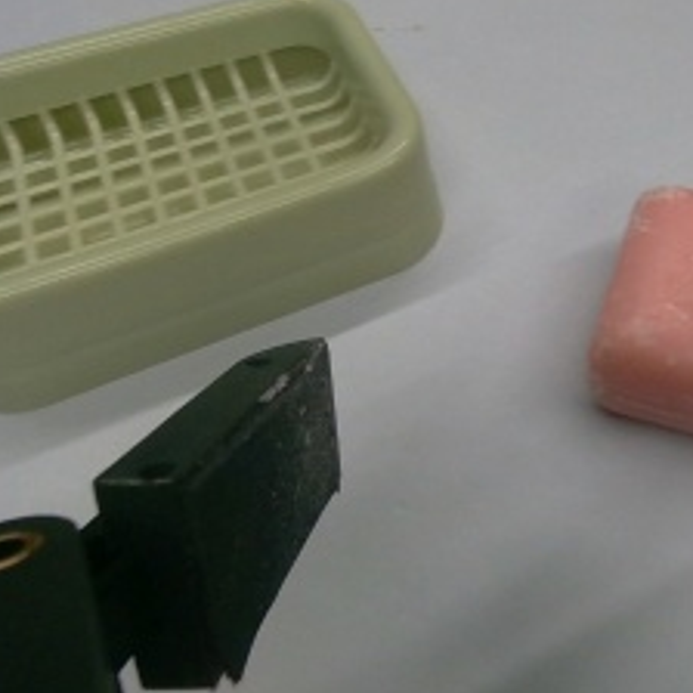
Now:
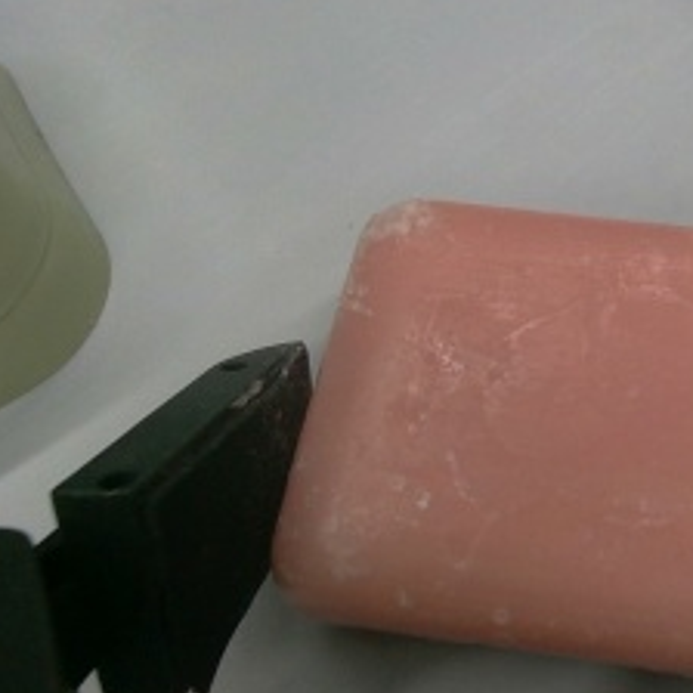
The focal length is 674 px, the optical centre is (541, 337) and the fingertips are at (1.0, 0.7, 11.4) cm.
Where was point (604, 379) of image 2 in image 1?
out of view
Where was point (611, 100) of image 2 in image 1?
out of view
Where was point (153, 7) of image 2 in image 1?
[465, 72]
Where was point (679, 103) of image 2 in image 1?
out of view
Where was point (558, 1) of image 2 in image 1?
out of view
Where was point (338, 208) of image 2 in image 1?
[587, 202]
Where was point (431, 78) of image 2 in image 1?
[644, 137]
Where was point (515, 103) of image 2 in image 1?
out of view
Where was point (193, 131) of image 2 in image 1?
[492, 146]
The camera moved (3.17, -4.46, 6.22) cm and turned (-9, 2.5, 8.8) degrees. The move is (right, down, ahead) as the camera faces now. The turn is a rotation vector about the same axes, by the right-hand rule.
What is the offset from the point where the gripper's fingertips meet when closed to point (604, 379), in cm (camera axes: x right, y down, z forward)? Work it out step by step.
Match in image 1: out of view, so can't triangulate
Depth by eye ≈ 7.0 cm
Right of the camera = (x - centre x) × depth / focal length = (604 - 541) × 7.0 / 674 = 0.7 cm
Down from the camera = (y - centre y) × depth / focal length = (379 - 337) × 7.0 / 674 = 0.4 cm
From the fingertips = (right, down, depth) - fingertips = (0.7, 0.4, 7.0) - (1.0, 0.7, 11.4) = (-0.3, -0.3, -4.4) cm
Would closing now pinch that exact spot? maybe
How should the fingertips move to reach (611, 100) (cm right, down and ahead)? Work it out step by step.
Match in image 1: out of view, so can't triangulate
Depth by eye ≈ 13.0 cm
Right of the camera = (x - centre x) × depth / focal length = (611 - 541) × 13.0 / 674 = 1.4 cm
Down from the camera = (y - centre y) × depth / focal length = (100 - 337) × 13.0 / 674 = -4.6 cm
From the fingertips = (right, down, depth) - fingertips = (1.4, -4.6, 13.0) - (1.0, 0.7, 11.4) = (0.4, -5.3, 1.6) cm
Would closing now pinch that exact spot? no
